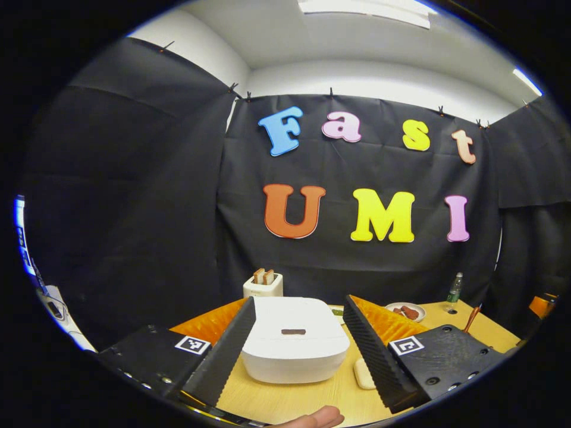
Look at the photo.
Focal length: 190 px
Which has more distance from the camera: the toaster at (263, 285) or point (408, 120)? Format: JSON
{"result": "point (408, 120)"}

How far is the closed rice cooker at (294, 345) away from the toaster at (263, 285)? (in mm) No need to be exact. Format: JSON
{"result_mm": 399}

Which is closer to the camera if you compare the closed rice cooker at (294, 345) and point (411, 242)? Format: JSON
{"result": "closed rice cooker at (294, 345)"}

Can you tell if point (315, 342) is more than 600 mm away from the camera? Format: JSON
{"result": false}

